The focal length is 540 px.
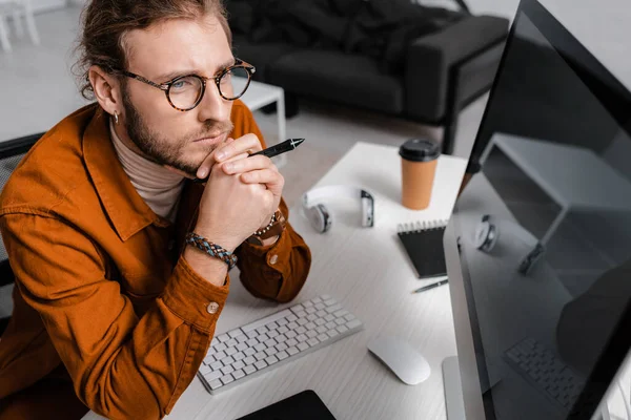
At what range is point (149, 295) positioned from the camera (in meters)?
0.99

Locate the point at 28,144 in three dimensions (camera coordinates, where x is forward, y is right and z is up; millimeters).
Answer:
(1055, -556, 128)

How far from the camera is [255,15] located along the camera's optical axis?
3799 millimetres

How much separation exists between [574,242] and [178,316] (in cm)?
56

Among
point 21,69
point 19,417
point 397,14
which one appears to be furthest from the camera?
point 21,69

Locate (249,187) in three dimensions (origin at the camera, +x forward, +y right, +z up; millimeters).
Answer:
(863, -104, 36)

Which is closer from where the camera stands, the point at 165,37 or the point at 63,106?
the point at 165,37

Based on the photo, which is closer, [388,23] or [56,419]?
[56,419]

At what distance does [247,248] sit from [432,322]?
38cm

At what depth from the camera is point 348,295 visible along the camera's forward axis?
3.59 feet

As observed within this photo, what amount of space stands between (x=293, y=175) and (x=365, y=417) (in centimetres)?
206

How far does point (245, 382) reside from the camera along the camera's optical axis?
91cm

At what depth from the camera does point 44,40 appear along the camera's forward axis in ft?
17.7

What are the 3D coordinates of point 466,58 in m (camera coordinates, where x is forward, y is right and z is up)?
(2.91, 0.81, 0.81)

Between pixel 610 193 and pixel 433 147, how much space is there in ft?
2.78

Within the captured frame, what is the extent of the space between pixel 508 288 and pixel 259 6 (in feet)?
11.6

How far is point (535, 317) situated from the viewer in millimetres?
595

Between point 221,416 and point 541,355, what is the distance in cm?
50

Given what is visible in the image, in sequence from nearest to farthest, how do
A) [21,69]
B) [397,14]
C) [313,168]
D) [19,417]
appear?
[19,417] < [313,168] < [397,14] < [21,69]

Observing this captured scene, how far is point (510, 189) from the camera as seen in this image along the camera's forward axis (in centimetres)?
74

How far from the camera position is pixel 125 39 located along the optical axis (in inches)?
33.9

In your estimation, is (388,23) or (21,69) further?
(21,69)

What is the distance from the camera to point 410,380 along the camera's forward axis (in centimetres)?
89
